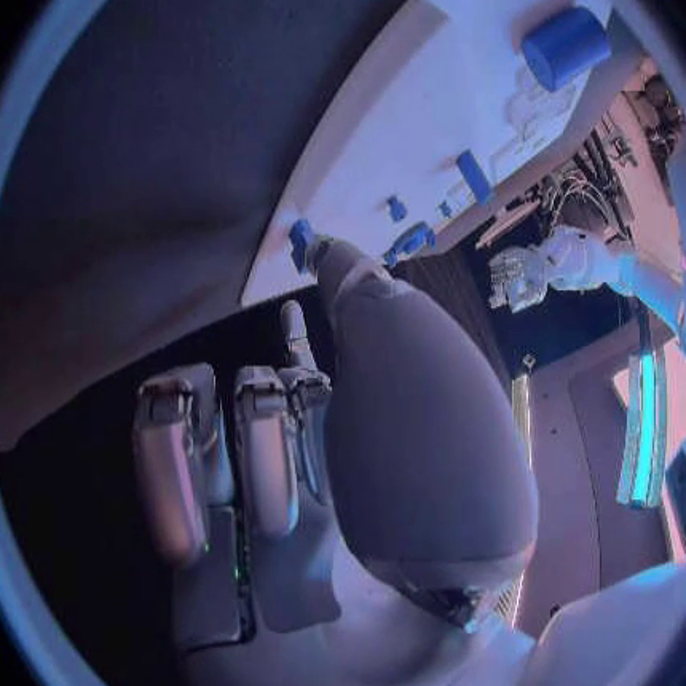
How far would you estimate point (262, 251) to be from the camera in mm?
148

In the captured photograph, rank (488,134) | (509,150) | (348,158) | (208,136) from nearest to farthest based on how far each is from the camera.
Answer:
(208,136) → (348,158) → (488,134) → (509,150)

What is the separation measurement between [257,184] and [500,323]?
3013mm

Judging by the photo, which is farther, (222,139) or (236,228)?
(236,228)

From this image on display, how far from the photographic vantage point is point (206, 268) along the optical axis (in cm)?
12.9

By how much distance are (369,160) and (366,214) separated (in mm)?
53

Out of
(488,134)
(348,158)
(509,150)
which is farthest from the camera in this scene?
(509,150)

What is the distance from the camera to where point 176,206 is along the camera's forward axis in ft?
0.26

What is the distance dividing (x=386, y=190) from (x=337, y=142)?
6.4cm

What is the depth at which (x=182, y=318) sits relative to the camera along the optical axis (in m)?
0.16

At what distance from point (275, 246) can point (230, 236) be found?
37 mm

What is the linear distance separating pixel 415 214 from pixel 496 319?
2.80 m

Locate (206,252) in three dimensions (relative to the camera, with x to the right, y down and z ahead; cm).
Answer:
(-8.8, -4.6, 11.8)

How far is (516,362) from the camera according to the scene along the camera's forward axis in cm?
224.5

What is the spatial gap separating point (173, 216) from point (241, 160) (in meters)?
0.04

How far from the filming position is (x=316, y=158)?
0.10m

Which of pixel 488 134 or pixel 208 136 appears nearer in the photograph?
pixel 208 136

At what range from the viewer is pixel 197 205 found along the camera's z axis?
0.283 ft

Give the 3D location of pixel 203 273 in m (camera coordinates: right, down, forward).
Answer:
(-0.099, -0.039, 0.131)

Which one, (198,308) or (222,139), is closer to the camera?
(222,139)

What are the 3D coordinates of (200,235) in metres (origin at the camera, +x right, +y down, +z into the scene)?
(-0.083, -0.050, 0.103)

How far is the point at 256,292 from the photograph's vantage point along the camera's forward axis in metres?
0.20

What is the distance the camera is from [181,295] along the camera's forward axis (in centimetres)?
13.2
